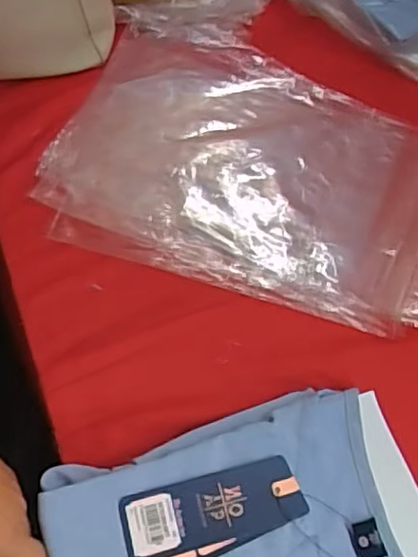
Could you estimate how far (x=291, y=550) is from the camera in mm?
435

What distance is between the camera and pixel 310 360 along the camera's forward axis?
20.86 inches

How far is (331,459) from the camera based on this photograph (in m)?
0.467

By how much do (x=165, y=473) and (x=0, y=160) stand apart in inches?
13.38

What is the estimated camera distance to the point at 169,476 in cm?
45.0

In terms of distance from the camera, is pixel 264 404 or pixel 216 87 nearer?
pixel 264 404

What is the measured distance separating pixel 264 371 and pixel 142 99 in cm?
31.9

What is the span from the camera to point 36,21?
58.3 centimetres

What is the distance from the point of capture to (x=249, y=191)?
59.3 cm

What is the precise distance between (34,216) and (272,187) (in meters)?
0.231

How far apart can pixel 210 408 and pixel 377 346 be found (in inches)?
6.17

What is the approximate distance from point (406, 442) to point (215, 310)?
19.0cm

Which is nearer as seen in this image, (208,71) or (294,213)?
(294,213)

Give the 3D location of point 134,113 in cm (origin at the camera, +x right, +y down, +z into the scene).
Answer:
(-7.9, -17.5, 63.3)

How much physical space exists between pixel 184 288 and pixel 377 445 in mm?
204

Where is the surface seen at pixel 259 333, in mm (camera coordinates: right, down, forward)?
(44, 47, 534)

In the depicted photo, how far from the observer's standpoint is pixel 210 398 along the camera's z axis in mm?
506

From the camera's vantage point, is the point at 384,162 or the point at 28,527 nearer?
the point at 28,527

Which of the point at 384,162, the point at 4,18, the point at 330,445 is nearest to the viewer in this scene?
the point at 330,445

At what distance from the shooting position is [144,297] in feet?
1.779

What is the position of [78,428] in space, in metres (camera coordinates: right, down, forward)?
(-0.104, 0.118, 0.489)

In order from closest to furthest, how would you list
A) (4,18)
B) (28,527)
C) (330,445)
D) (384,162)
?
(28,527)
(330,445)
(4,18)
(384,162)

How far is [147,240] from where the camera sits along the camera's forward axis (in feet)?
1.848
